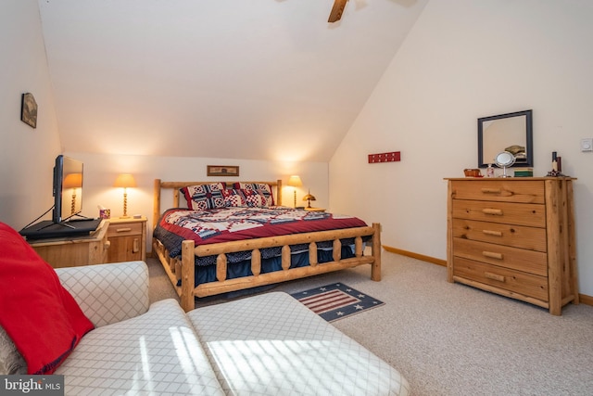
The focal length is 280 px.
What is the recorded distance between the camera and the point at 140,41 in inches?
101

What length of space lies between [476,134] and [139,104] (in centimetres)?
375

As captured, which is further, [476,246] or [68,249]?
[476,246]

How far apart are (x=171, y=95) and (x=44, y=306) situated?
2840 millimetres

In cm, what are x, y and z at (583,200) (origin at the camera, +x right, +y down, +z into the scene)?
(237, 2, 228)

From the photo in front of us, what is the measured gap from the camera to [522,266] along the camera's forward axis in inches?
87.7

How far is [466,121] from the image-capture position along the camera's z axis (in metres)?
3.06

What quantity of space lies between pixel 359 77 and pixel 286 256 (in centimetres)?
277

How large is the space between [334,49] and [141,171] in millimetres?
2940

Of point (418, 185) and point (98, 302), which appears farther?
point (418, 185)

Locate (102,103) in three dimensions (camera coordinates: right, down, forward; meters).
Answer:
(-2.12, -1.03, 3.00)

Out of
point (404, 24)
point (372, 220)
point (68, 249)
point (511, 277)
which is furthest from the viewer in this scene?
point (372, 220)

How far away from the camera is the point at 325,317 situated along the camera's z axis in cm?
201

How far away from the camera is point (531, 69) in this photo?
254 centimetres

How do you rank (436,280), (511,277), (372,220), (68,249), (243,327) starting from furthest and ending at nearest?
(372,220) → (436,280) → (511,277) → (68,249) → (243,327)

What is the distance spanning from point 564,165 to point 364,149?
2.38m

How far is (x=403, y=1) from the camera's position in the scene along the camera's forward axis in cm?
309

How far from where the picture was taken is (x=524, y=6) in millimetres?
2562

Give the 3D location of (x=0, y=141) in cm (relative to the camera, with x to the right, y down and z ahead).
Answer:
(-169, -32, 157)

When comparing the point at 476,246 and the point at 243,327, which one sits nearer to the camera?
the point at 243,327

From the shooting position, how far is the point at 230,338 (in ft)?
3.46

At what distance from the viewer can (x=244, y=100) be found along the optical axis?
11.5 feet

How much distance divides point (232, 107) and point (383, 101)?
7.01 feet
